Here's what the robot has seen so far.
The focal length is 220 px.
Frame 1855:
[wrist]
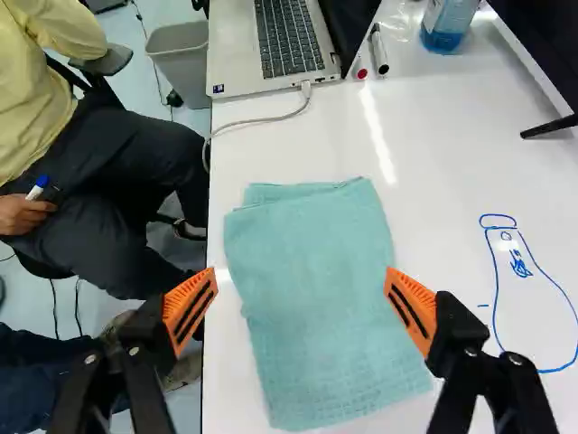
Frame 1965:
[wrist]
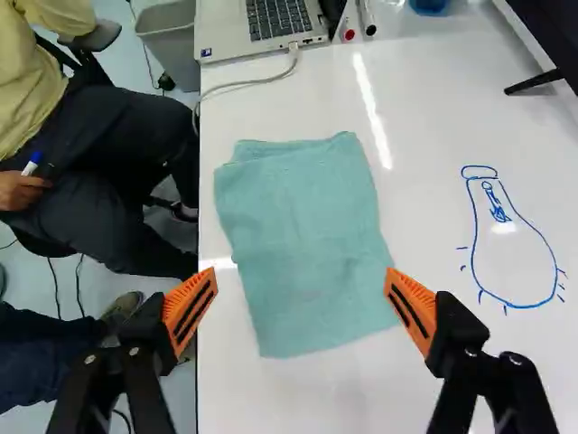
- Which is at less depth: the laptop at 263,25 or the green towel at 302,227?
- It looks like the green towel is nearer.
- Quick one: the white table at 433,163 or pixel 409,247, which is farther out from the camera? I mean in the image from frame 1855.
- The white table at 433,163 lies farther out.
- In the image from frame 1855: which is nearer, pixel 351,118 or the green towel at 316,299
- The green towel at 316,299 is nearer the lens.
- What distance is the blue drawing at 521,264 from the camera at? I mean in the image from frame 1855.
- Looks like 0.237 meters.
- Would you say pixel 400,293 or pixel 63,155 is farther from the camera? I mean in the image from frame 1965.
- That's pixel 63,155.
